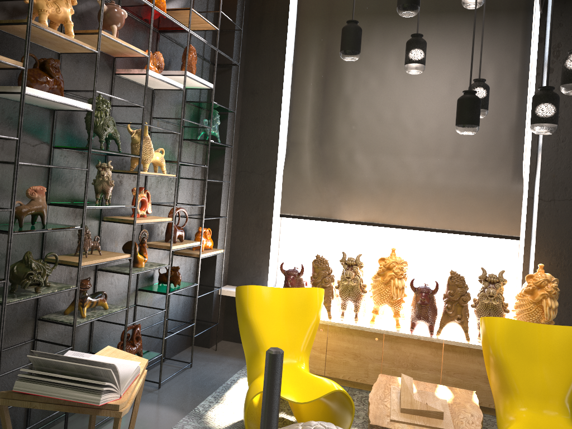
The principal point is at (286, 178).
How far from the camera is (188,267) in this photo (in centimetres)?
461

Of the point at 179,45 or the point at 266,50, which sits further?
the point at 266,50

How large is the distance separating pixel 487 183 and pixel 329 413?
7.84 feet

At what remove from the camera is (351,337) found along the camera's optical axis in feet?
13.2

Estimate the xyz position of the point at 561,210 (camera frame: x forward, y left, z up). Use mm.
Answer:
(3963, -2207, -258)

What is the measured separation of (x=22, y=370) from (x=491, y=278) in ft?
10.2

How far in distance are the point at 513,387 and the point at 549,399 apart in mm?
205

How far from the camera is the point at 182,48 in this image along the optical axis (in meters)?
4.24

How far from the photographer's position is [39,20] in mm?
2531

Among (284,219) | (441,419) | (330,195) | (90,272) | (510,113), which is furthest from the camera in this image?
(284,219)

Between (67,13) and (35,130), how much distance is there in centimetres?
67

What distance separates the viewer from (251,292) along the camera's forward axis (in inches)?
136

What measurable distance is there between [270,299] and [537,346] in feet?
5.67

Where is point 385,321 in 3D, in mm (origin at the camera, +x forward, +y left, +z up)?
(4188, -845, -1210)

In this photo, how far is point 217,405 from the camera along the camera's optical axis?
352 centimetres

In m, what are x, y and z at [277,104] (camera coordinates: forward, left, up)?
(4.96, 0.09, 0.75)

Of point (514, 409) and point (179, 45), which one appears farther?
point (179, 45)

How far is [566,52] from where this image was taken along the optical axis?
13.1 feet

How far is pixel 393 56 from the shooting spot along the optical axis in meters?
4.63

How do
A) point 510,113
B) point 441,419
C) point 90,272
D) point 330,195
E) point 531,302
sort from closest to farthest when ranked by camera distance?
point 441,419 → point 90,272 → point 531,302 → point 510,113 → point 330,195

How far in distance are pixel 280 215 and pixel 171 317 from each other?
1.38 m

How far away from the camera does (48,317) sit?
2.91m

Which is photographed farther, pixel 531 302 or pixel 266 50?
pixel 266 50
